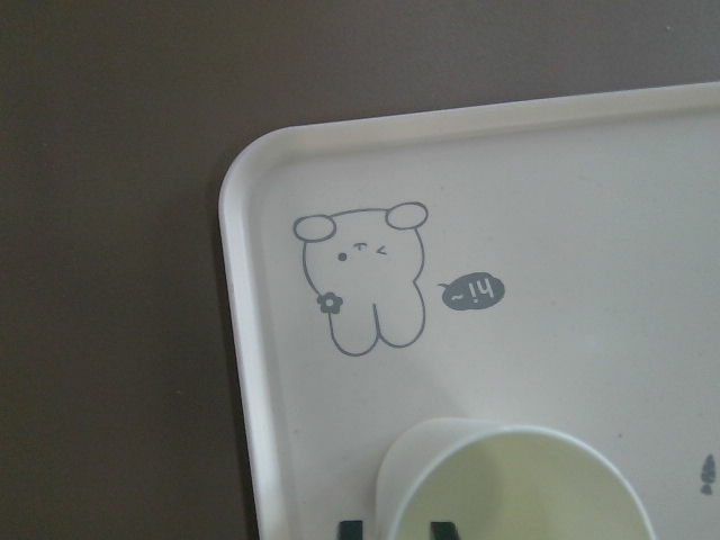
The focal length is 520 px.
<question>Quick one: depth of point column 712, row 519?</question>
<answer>22.8 cm.</answer>
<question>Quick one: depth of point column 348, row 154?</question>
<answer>23.3 cm.</answer>
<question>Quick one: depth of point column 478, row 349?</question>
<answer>22.8 cm.</answer>
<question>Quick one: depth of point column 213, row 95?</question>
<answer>23.1 cm.</answer>
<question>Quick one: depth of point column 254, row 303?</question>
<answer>21.7 cm.</answer>
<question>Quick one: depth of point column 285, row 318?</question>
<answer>22.0 cm.</answer>
